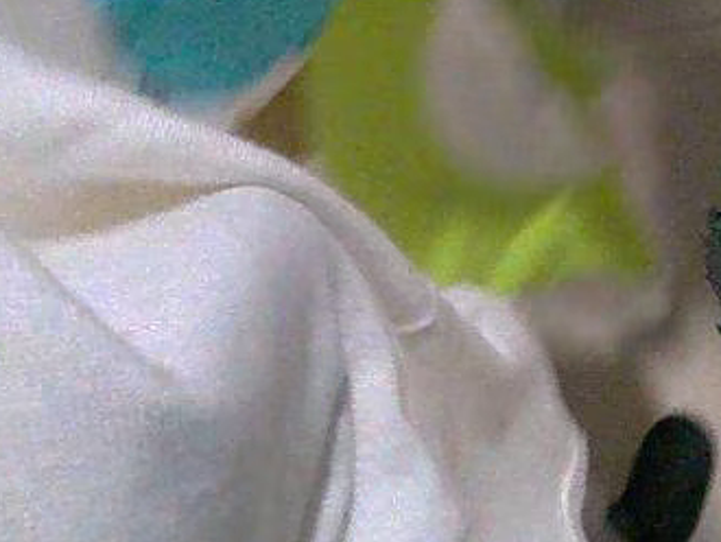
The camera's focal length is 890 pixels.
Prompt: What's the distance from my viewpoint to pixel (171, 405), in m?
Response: Approximately 0.091 m.

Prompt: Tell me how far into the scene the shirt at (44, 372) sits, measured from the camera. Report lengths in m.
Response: 0.087 m, roughly.

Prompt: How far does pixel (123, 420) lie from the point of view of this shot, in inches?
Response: Approximately 3.5 in.

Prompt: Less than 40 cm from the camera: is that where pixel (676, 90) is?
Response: no

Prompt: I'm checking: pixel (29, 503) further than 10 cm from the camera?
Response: no

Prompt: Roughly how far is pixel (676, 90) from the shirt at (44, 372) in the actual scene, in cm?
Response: About 85.7 cm apart.

